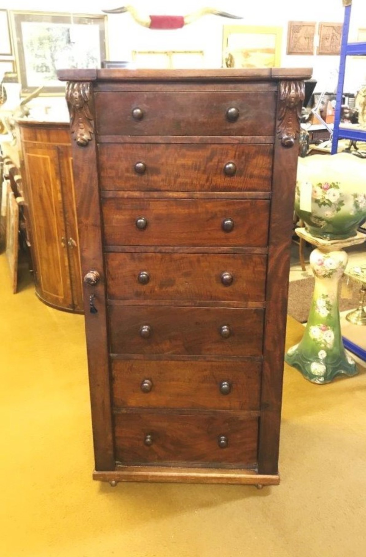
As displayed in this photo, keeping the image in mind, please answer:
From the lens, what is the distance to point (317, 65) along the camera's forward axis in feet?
17.0

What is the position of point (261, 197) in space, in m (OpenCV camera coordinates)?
(0.23, -0.24, 1.43)

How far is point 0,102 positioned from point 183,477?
3.44 meters

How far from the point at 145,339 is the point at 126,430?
1.22ft

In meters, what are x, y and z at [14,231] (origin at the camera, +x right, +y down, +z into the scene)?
(-1.18, -0.33, 3.43)

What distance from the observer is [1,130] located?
4.21m

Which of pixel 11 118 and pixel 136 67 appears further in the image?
pixel 11 118

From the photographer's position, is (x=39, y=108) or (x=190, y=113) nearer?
(x=190, y=113)

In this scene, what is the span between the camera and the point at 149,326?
159cm

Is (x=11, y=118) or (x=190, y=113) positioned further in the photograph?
(x=11, y=118)

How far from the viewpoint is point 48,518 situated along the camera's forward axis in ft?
5.42

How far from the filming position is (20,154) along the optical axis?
301 centimetres

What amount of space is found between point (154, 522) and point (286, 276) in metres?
0.92

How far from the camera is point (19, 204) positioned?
339cm

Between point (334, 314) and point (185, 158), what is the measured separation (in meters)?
1.31

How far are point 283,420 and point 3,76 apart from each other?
3.48 m

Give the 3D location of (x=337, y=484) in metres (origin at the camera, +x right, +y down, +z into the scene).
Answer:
(0.56, 0.75, 1.79)

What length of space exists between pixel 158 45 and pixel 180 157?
3561 millimetres

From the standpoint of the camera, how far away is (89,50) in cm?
420

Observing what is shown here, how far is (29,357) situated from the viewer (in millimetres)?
2643

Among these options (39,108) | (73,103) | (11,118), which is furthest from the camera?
(39,108)

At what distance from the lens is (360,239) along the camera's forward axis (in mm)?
2354

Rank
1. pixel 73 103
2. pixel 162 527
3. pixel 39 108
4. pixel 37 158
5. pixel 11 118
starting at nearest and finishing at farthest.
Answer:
pixel 73 103 → pixel 162 527 → pixel 37 158 → pixel 11 118 → pixel 39 108
